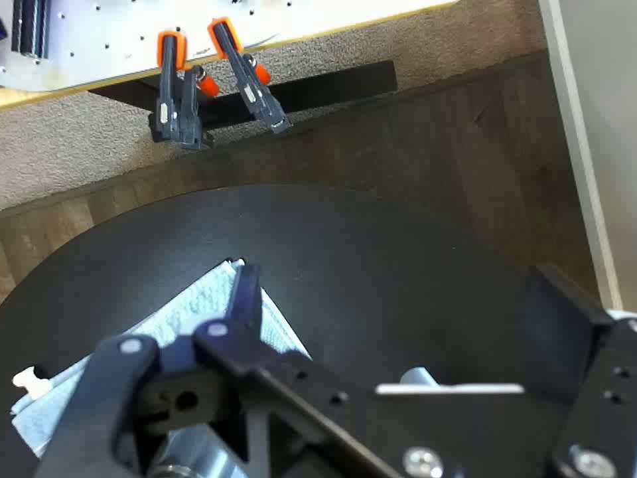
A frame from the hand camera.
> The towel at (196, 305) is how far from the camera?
65.3 centimetres or so.
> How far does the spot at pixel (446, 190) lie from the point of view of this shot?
Estimated at 137.3 centimetres.
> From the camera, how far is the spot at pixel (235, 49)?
Around 50.8 centimetres.
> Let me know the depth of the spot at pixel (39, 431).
About 69.7 centimetres.
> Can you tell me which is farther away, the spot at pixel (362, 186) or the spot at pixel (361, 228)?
That's the spot at pixel (362, 186).
